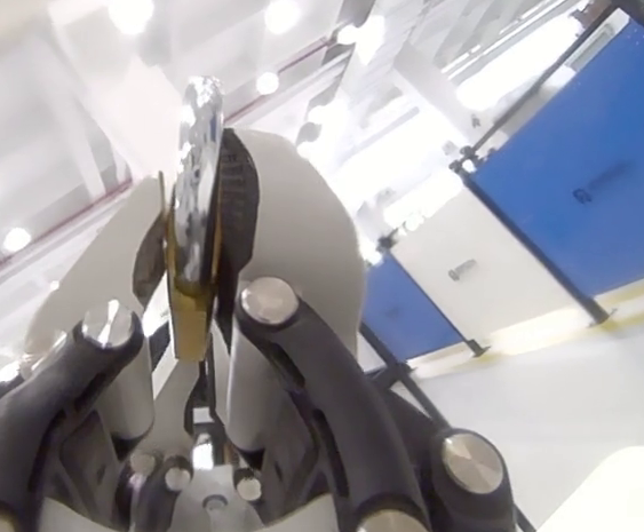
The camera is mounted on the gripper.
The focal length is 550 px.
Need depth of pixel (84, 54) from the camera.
10.1 ft or so.
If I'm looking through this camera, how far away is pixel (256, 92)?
19.2 ft from the camera.
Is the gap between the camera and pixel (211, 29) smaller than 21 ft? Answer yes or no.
Yes
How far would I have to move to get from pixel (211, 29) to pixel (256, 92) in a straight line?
About 4.5 ft apart.
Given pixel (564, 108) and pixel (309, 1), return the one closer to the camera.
Pixel (564, 108) is nearer the lens.
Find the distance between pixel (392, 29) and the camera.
Estimated at 18.9 ft.
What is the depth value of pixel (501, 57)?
Pixel (501, 57) sits about 21.2 ft away.
